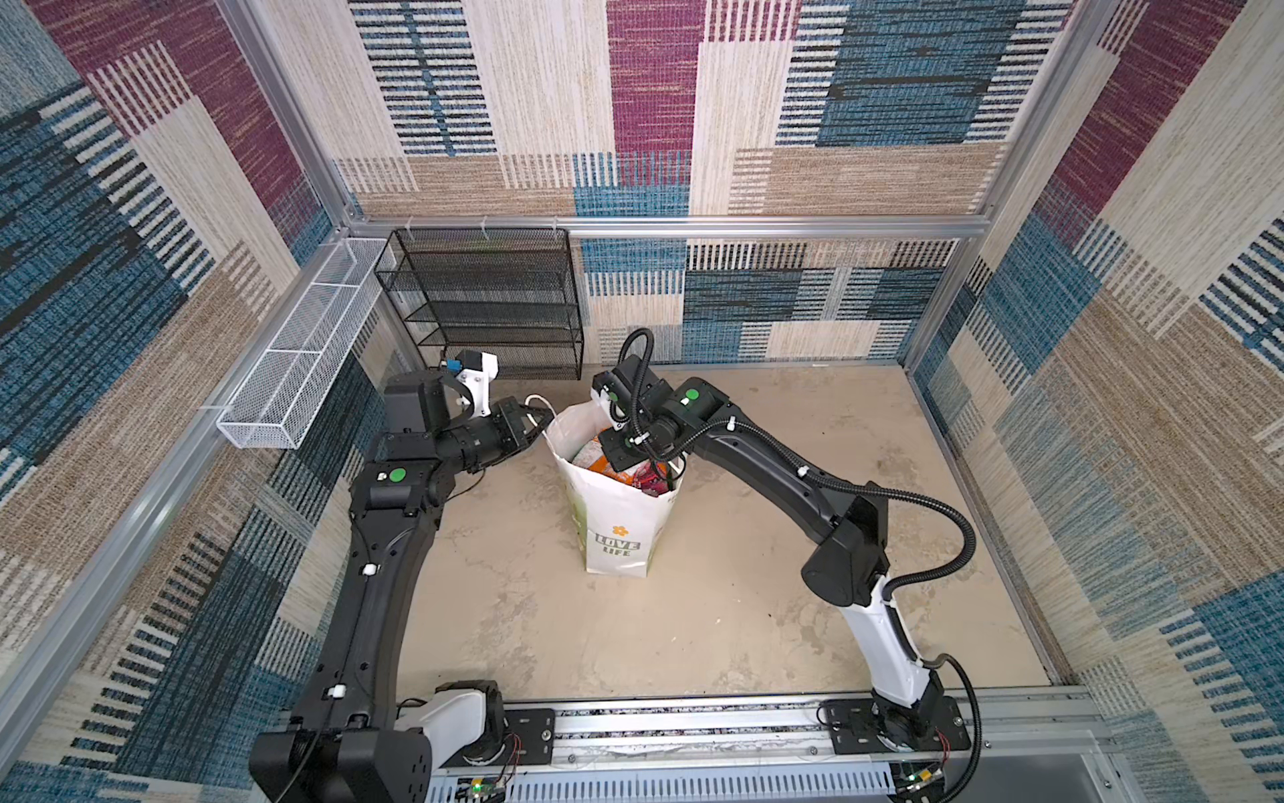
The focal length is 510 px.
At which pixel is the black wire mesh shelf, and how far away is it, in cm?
(452, 292), 110.6 cm
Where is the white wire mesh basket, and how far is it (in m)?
(277, 404), 0.711 m
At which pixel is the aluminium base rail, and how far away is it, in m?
(770, 749), 0.741 m
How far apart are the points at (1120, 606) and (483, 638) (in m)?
0.96
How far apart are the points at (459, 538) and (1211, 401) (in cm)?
111.1
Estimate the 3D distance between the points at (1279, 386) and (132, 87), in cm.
128.8
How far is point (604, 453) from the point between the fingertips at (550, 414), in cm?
9.9
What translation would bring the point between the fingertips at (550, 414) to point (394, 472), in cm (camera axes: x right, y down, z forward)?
-11.1, 5.8, -21.9
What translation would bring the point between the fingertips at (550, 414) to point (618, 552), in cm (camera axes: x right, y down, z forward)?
9.1, 22.3, 10.5
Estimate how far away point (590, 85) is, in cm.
79.5
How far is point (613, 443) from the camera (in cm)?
74.8
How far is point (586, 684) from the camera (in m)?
0.80
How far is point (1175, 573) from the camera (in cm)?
64.7
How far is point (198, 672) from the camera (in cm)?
63.2
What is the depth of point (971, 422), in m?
1.06
